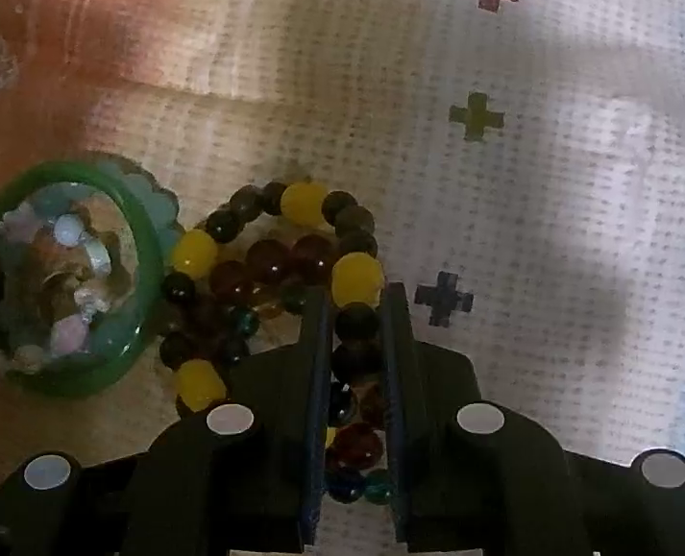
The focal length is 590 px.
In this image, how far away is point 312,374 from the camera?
95 mm

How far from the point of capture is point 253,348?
0.167 meters

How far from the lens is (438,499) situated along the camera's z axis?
0.244ft

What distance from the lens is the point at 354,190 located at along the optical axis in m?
0.172

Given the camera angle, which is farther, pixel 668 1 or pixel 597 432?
pixel 668 1

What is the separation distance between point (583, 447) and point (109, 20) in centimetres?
21.1

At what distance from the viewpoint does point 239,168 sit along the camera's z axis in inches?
6.97

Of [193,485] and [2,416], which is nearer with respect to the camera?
[193,485]

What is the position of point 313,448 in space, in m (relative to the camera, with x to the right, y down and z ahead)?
(-0.004, 0.024, 0.081)

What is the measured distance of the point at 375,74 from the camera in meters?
0.177

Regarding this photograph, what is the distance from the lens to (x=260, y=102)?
180mm

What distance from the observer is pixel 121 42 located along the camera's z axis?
18.9 centimetres

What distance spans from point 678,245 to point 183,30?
0.578 ft

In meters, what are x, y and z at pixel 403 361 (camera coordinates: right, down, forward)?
(0.010, 0.014, 0.097)

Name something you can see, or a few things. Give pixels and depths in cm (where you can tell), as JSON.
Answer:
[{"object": "yellow-and-dark bead bracelet", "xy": [305, 204]}, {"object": "striped cloth", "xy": [655, 115], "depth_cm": 15.9}]

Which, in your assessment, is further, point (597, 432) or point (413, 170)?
point (413, 170)

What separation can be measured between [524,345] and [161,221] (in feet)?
0.363

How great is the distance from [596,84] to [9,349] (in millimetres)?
202
